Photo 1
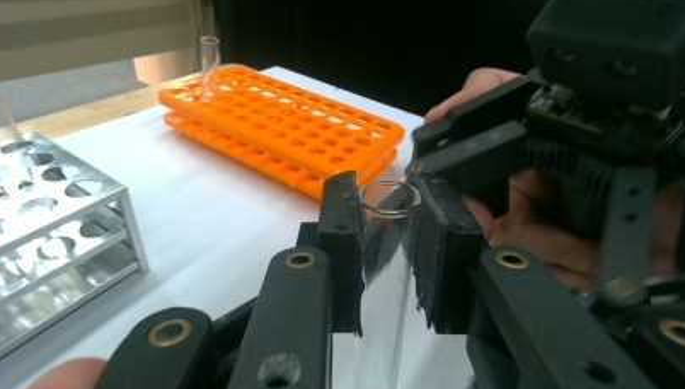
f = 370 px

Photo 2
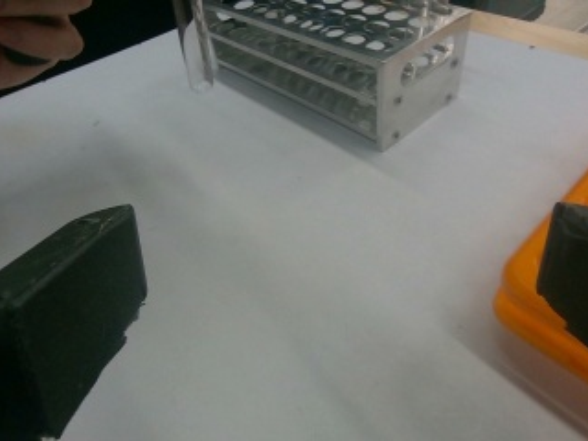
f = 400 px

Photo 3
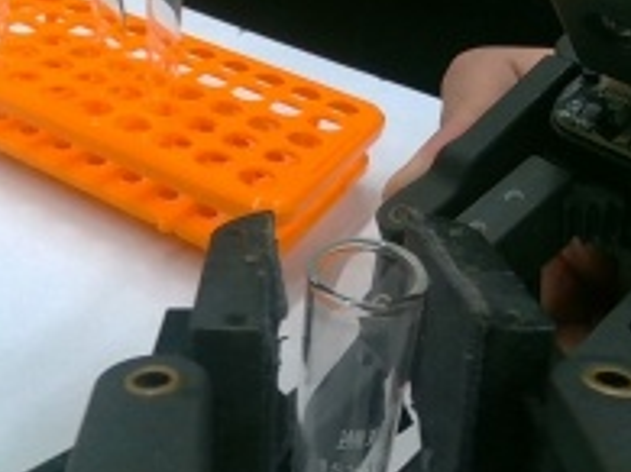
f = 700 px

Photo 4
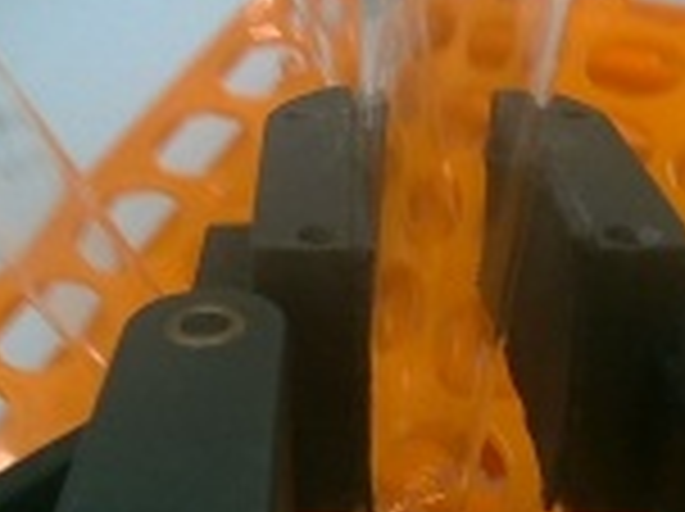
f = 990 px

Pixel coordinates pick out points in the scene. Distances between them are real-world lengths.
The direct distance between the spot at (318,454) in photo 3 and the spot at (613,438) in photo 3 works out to 0.039 m.
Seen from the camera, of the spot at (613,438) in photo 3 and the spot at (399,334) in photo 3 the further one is the spot at (399,334) in photo 3.
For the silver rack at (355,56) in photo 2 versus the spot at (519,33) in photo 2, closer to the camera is the silver rack at (355,56) in photo 2.
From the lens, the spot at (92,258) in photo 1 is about 0.234 m away.
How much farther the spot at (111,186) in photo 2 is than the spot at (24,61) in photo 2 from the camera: 0.091 m.
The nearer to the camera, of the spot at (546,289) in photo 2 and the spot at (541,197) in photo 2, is the spot at (546,289) in photo 2.
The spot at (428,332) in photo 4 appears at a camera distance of 0.088 m.
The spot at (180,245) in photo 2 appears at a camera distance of 0.273 m.
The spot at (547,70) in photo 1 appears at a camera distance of 0.131 m.
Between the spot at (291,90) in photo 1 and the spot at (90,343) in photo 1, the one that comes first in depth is the spot at (90,343) in photo 1.
